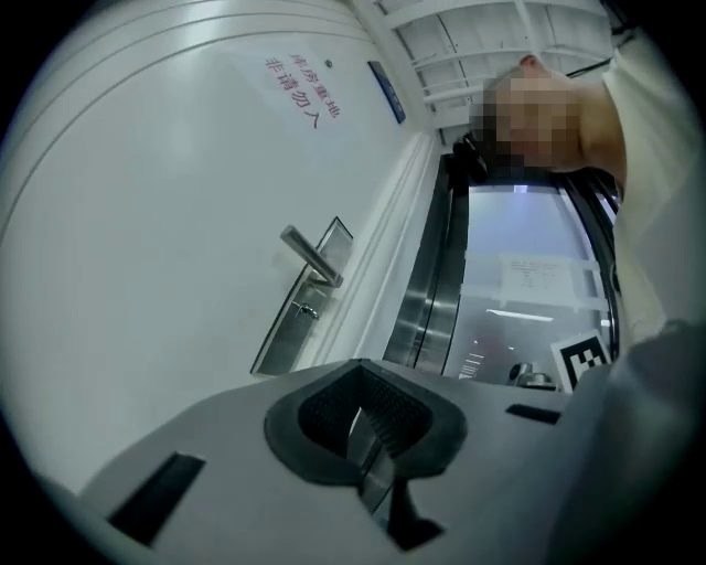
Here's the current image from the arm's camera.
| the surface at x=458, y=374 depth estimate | 0.471m |
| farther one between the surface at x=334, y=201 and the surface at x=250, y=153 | the surface at x=334, y=201 |
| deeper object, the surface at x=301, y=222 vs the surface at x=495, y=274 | the surface at x=495, y=274 |
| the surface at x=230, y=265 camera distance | 0.194m |
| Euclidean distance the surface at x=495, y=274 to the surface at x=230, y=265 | 0.832m |
